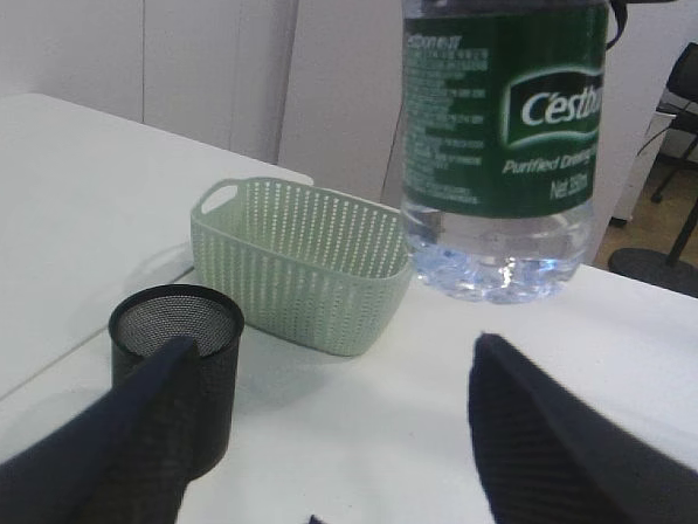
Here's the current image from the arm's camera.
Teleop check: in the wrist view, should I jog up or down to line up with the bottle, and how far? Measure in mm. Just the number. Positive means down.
-39
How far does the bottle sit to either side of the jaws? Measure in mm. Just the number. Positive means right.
45
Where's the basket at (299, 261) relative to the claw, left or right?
left
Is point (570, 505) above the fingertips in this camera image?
no
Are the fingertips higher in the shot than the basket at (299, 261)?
no
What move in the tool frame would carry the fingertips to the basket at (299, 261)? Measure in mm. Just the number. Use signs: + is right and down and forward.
[-24, 126, 329]
